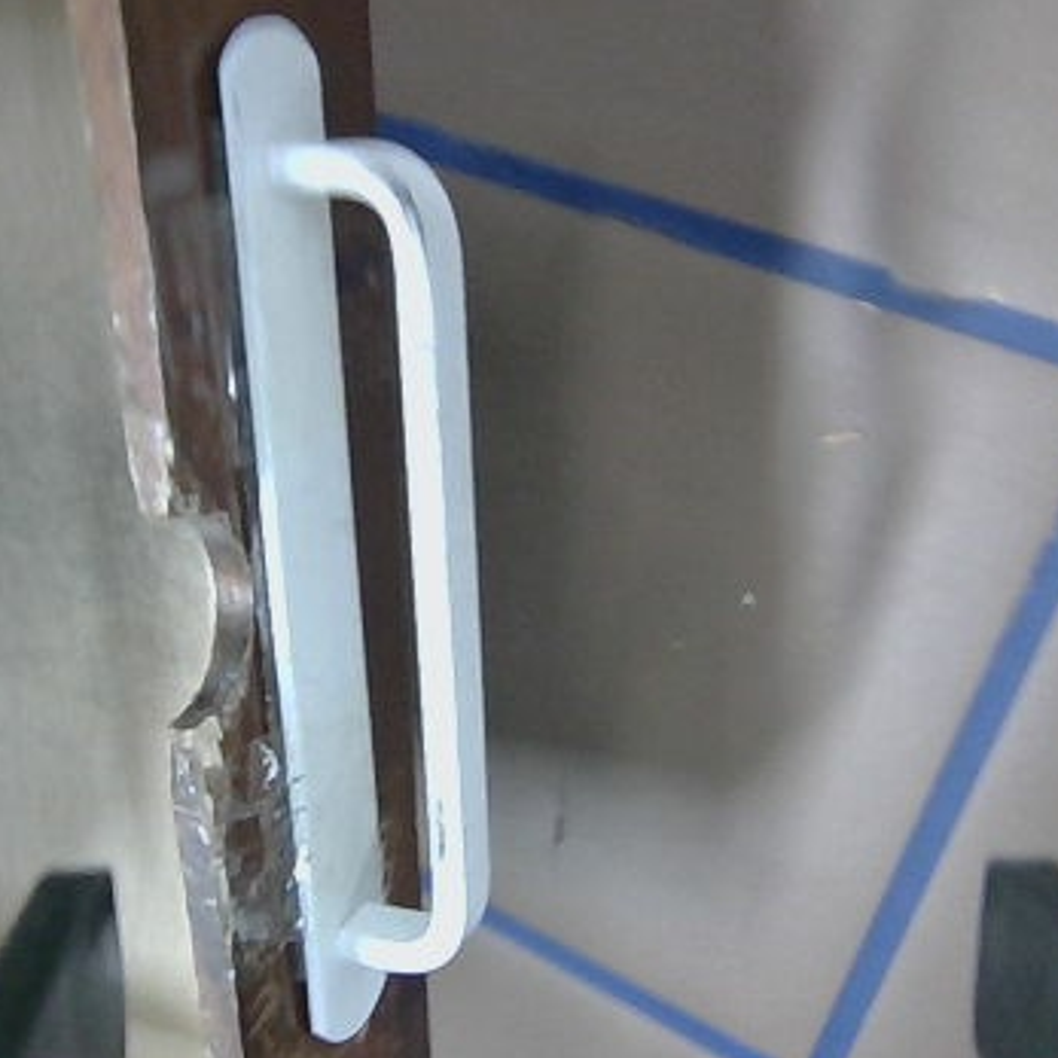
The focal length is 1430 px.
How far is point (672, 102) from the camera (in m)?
0.37
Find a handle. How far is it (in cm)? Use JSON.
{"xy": [285, 172], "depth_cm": 24.3}
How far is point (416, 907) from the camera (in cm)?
30.3
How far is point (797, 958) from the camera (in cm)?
42.4
